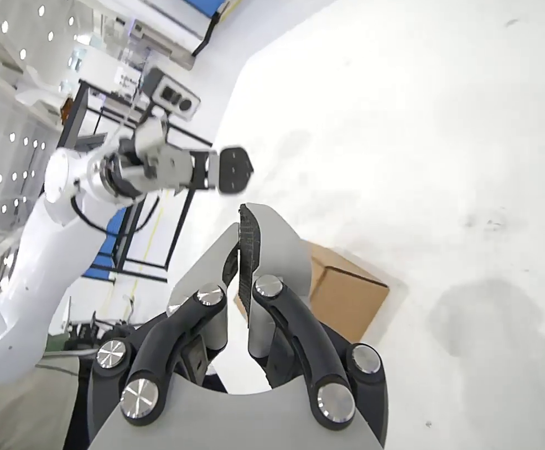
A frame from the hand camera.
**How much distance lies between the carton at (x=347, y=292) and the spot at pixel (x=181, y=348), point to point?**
15.2 cm

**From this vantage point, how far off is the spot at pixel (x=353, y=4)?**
37.5 cm

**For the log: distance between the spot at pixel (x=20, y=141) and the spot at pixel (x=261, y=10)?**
487.3 cm

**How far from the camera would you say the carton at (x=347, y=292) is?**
20.1 cm

